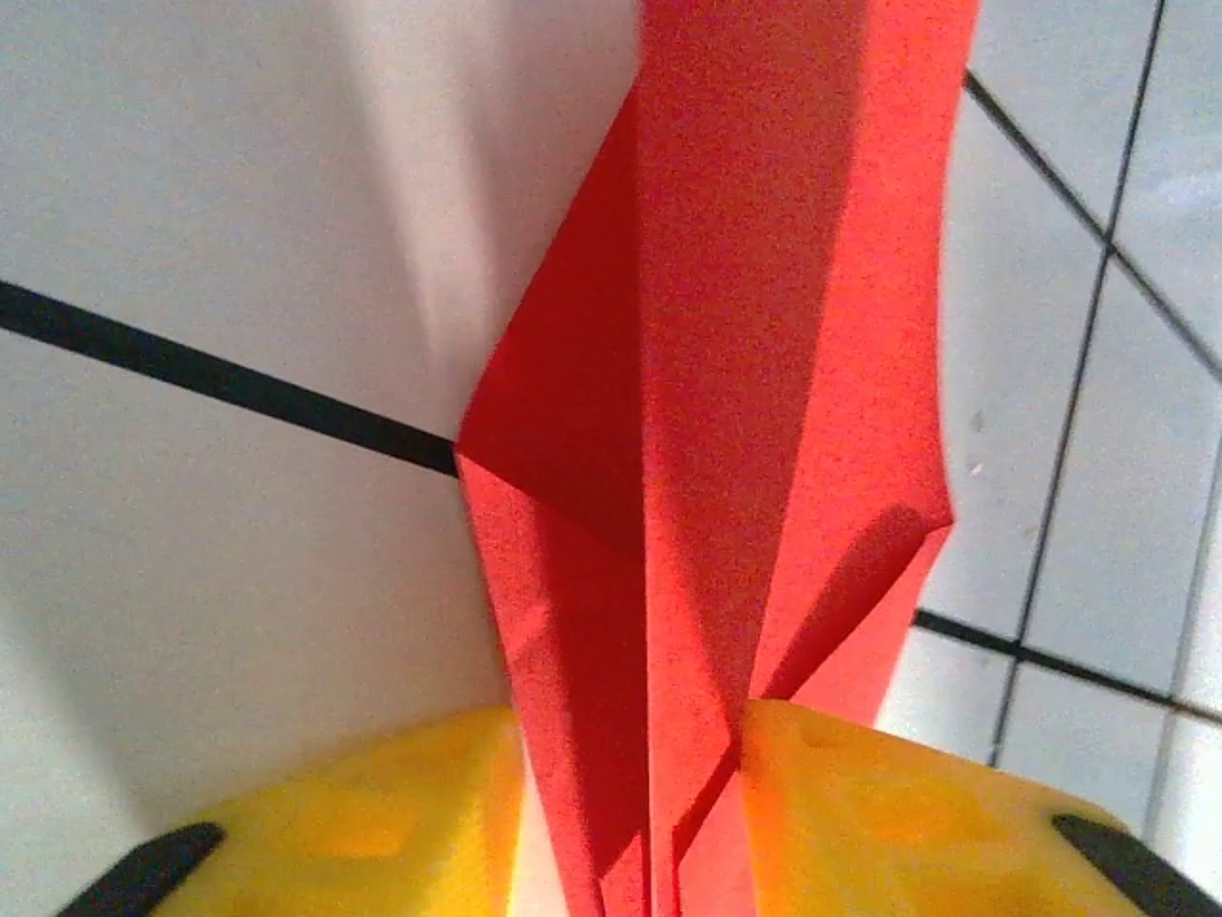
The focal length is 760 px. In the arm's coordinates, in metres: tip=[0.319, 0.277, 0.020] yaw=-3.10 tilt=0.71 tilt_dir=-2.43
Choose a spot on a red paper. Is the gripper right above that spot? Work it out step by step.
Red paper: at (764, 381)
Spot straight below the gripper: (603, 731)
Offset right in the image: about 0.031 m
Offset up in the image: about 0.046 m
Image right, in the arm's axes = (cos(yaw), sin(yaw)) = (cos(-3.10), sin(-3.10)) = (-0.999, -0.042)
Image up, in the arm's axes = (-sin(yaw), cos(yaw)) = (0.042, -0.999)
Move = offset right * image right + offset up * image up = 0.031 * (-0.999, -0.042) + 0.046 * (0.042, -0.999) = (-0.029, -0.047) m
Goal = tip + move = (0.319, 0.277) + (-0.029, -0.047) = (0.290, 0.230) m
Distance to move = sqrt((-0.029)^2 + (-0.047)^2) = 0.055 m
Lined up (within 0.02 m)? 0.055 >= 0.02, so no
